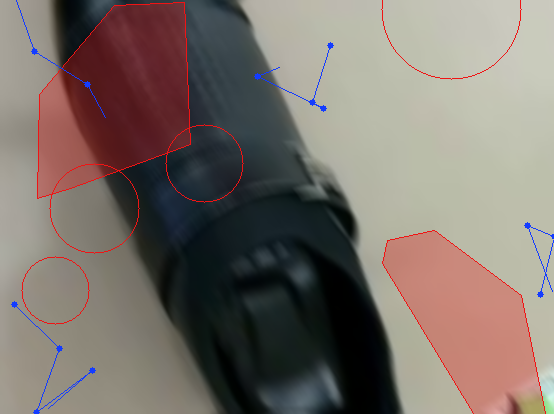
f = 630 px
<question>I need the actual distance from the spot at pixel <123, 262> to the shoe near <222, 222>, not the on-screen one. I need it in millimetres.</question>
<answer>98 millimeters</answer>
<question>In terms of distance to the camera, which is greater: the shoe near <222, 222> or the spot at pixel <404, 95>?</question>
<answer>the spot at pixel <404, 95></answer>
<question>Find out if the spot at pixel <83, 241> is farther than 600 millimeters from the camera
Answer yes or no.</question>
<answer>no</answer>
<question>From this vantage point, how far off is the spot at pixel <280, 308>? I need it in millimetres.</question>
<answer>221 millimeters</answer>
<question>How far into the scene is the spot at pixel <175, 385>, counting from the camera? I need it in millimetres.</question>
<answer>291 millimeters</answer>
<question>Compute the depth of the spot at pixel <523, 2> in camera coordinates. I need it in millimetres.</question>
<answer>351 millimeters</answer>
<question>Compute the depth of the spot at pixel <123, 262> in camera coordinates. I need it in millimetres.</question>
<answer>281 millimeters</answer>
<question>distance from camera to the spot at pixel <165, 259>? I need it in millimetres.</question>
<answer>208 millimeters</answer>
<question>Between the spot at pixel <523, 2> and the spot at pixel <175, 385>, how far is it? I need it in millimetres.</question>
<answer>292 millimeters</answer>
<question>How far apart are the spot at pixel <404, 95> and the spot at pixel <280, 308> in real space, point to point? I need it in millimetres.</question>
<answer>155 millimeters</answer>
